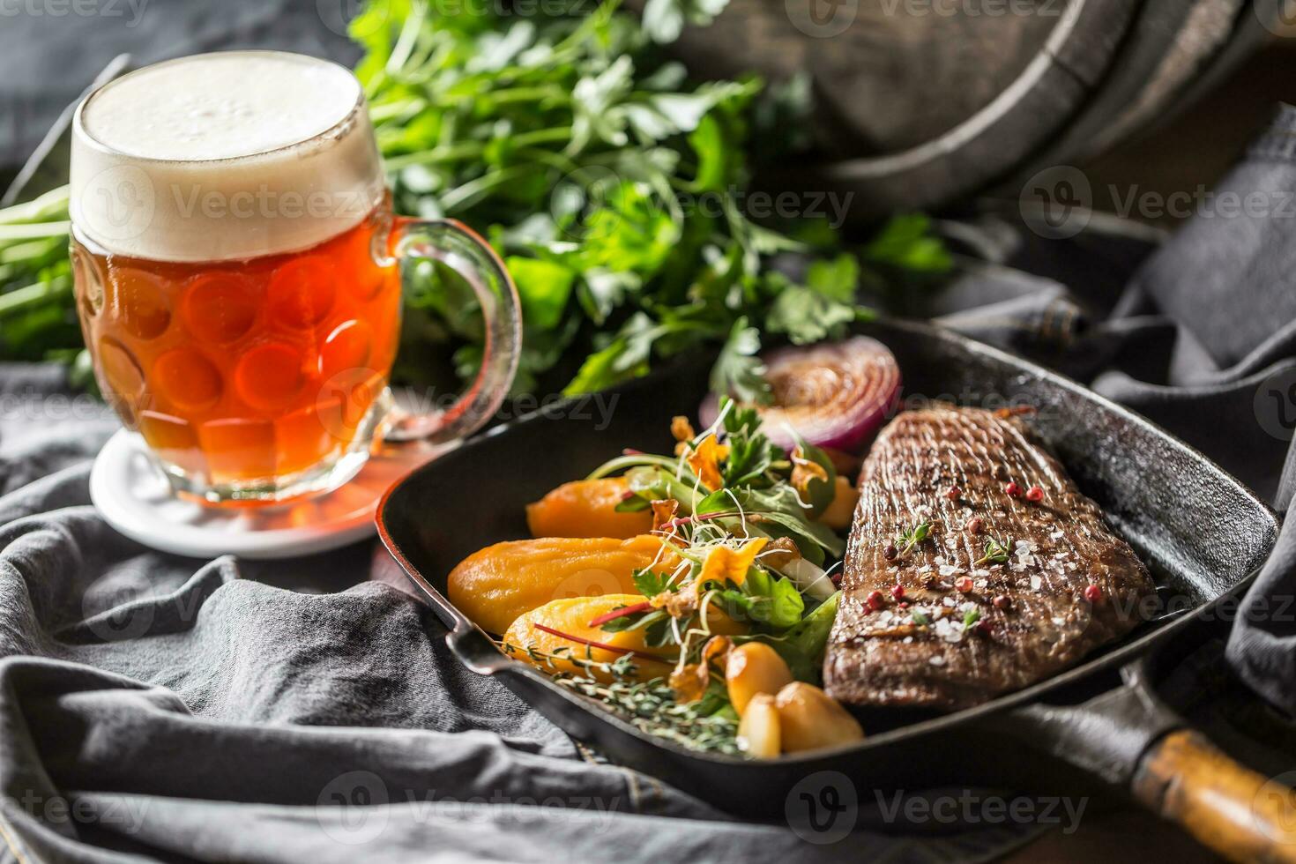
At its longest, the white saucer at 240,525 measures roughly 0.112 meters.
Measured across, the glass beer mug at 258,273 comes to 0.135 meters.
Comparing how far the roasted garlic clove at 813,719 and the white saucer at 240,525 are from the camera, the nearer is the roasted garlic clove.
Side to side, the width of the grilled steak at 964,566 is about 0.086 meters.
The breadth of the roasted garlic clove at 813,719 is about 0.016 meters.
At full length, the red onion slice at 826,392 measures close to 0.065 meters.
